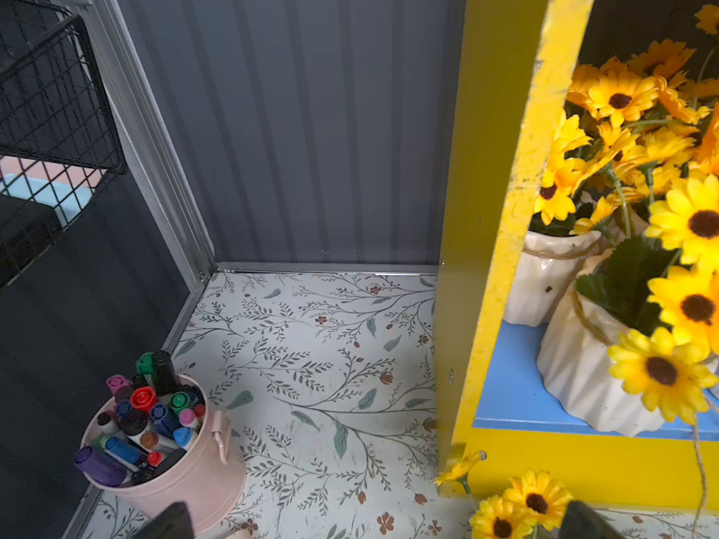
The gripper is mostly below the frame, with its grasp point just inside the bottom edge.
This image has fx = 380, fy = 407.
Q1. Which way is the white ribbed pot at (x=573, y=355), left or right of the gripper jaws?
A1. right

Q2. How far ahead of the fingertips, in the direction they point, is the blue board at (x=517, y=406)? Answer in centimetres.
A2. 14.4 centimetres

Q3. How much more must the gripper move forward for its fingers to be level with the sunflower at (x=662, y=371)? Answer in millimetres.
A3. 57 millimetres

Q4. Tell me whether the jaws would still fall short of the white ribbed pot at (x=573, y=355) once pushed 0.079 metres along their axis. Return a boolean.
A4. true

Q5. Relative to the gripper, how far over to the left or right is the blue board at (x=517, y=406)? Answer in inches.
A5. right: 4.0 inches

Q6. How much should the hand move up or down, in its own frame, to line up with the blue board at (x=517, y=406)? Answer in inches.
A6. down: 3.5 inches

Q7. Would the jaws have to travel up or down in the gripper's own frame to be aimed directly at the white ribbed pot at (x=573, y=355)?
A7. down

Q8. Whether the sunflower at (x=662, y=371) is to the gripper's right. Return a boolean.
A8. true

